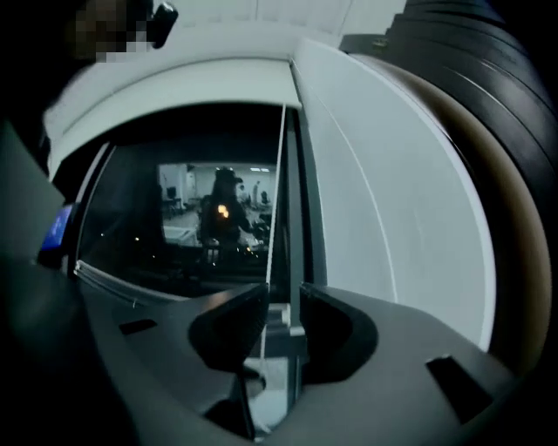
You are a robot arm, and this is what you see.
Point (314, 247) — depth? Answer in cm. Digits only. 25.8
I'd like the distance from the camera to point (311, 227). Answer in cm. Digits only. 27.1
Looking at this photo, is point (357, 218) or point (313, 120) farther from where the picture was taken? point (313, 120)
